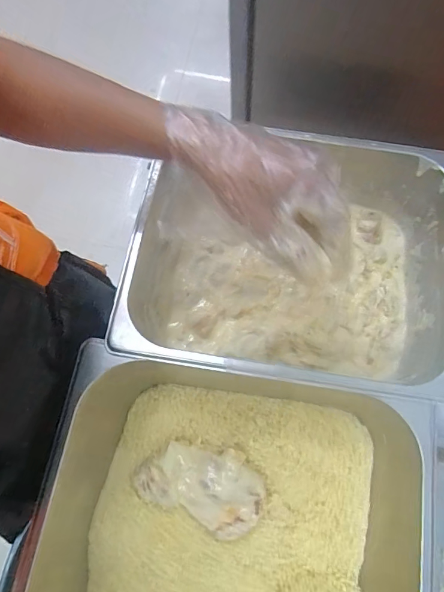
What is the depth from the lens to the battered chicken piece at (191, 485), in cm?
42.5
